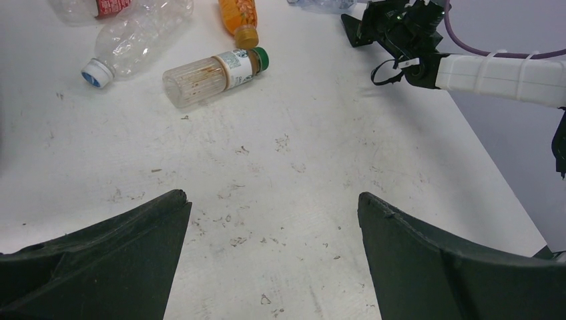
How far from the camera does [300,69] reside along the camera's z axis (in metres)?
0.55

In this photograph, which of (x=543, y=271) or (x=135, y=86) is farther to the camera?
(x=135, y=86)

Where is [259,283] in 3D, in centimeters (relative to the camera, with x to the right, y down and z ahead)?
(-2.7, 15.0, 36.2)

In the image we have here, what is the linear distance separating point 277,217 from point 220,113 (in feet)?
0.60

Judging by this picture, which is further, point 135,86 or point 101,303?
point 135,86

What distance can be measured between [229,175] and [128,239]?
31.7 cm

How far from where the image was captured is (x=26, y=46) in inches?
14.77

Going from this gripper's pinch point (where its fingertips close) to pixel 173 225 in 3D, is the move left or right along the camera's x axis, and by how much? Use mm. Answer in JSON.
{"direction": "left", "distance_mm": 43}

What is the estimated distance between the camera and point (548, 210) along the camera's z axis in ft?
2.11

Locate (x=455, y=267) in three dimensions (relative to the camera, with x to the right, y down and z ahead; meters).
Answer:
(0.039, 0.023, 0.064)

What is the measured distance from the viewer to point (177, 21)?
18.92 inches

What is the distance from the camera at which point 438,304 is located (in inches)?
2.80

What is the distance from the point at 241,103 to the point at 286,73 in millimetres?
120

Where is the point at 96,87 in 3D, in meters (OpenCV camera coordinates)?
(-0.251, -0.104, 0.389)

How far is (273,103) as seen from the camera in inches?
19.44

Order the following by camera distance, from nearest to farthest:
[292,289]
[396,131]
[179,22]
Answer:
1. [292,289]
2. [179,22]
3. [396,131]

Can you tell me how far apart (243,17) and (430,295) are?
507 millimetres

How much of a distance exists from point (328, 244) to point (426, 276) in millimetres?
356

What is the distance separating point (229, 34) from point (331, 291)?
459 mm

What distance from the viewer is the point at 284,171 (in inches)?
17.52

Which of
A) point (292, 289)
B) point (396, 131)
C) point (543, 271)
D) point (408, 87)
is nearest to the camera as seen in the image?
point (543, 271)

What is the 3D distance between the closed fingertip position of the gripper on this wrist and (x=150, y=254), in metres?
0.06

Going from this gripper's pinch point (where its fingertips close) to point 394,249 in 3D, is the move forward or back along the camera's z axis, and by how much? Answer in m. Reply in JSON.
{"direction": "back", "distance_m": 0.050}

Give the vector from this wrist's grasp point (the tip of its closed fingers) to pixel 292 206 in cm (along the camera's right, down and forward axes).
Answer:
(2.2, 4.6, 27.5)

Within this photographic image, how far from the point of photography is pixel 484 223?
567 millimetres

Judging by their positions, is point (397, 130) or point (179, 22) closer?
point (179, 22)

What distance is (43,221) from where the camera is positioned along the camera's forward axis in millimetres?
306
